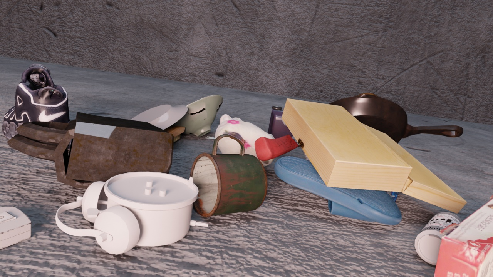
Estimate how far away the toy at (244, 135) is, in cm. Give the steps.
Edges: (218, 143), (273, 159)
Real size parallel to the image plane ≈ 12.3 cm
Apparent size = √((273 − 218)² + (159 − 143)²) = 57 px
Focal length ≈ 350 px
Depth = focal length × real size / apparent size = 350 × 12.3 / 57 = 75.5 cm
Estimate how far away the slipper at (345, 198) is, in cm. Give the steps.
Edges: (274, 168), (401, 219)
Real size parallel to the image plane ≈ 21.5 cm
Apparent size = √((401 − 274)² + (219 − 168)²) = 137 px
Depth = focal length × real size / apparent size = 350 × 21.5 / 137 = 54.9 cm
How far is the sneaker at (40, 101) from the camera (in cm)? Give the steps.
Edges: (41, 65), (8, 138)
Real size parallel to the image plane ≈ 15.7 cm
Apparent size = √((41 − 8)² + (138 − 65)²) = 80 px
Depth = focal length × real size / apparent size = 350 × 15.7 / 80 = 68.7 cm
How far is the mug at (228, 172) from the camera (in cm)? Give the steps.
Edges: (227, 134), (227, 214)
Real size parallel to the image plane ≈ 11.1 cm
Apparent size = 214 − 134 = 80 px
Depth = focal length × real size / apparent size = 350 × 11.1 / 80 = 48.6 cm
